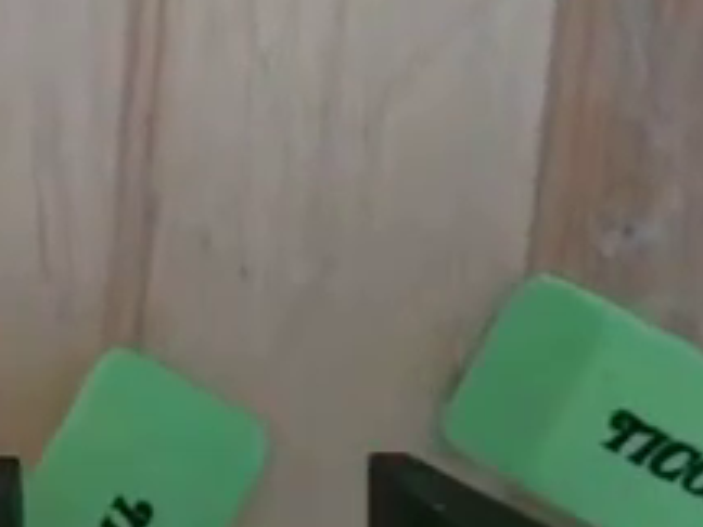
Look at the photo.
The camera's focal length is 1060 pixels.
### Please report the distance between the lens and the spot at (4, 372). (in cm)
12.6

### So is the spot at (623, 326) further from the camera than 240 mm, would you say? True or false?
False.

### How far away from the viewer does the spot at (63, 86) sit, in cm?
12.5

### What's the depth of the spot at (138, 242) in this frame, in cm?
12.7

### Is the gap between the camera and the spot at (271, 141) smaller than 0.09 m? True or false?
False.

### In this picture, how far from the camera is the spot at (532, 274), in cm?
13.3

